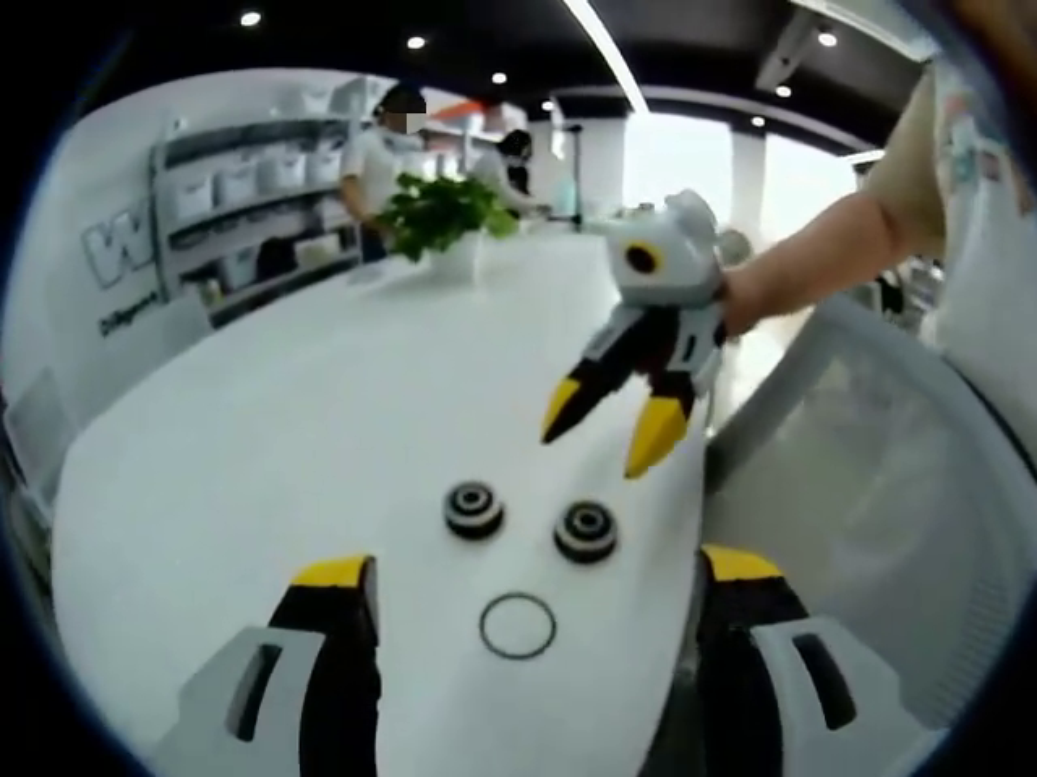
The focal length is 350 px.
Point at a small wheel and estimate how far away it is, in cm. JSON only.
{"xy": [473, 510], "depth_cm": 22.2}
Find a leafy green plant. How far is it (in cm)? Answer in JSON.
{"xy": [430, 214], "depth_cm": 71.3}
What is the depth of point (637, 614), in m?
0.17
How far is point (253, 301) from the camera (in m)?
1.74
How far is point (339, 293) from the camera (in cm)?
82.9
